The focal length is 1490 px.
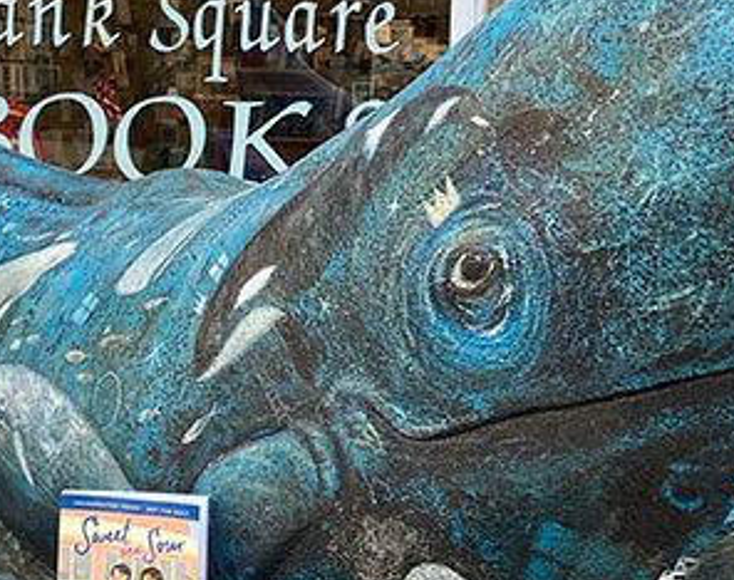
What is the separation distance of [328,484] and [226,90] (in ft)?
8.56

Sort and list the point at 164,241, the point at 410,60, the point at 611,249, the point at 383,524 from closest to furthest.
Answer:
the point at 611,249
the point at 383,524
the point at 164,241
the point at 410,60

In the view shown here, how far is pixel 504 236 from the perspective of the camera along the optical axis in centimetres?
103

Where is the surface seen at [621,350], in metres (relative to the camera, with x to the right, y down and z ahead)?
(0.17, 0.04, 1.01)

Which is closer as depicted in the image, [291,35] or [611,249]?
[611,249]

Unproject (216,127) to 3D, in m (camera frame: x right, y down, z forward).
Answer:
(-0.38, -0.41, 3.71)

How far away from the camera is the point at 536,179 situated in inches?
40.1

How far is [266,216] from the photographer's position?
50.6 inches

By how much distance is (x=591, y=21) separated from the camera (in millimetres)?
997

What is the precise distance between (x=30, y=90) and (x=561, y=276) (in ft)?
9.92

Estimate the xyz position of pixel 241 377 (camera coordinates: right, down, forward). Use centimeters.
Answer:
(-10, 7, 125)

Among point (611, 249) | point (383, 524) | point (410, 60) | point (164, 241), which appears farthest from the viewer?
point (410, 60)

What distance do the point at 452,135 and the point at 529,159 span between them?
3.1 inches

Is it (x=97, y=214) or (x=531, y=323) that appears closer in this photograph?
(x=531, y=323)

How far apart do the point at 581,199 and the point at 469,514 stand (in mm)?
275

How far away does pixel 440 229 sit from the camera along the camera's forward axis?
3.54 feet

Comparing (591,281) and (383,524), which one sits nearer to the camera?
(591,281)

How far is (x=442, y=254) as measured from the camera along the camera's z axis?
3.52 ft

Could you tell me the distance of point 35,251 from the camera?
156cm

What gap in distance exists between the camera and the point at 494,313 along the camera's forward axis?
105 centimetres

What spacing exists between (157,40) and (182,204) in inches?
90.6

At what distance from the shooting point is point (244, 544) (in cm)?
126

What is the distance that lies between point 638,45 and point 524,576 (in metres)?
0.42
